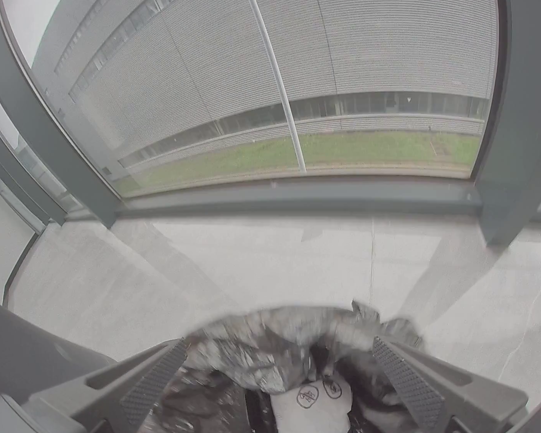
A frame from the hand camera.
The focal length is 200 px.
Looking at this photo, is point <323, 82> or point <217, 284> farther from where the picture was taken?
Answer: point <217, 284>
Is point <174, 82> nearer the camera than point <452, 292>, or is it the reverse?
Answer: point <452, 292>
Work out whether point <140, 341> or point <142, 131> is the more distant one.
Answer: point <142, 131>
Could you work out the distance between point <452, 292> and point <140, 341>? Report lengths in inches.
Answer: 27.5 inches
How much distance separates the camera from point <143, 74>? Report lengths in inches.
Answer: 16.4 inches
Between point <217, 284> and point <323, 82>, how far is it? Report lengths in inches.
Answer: 19.3 inches
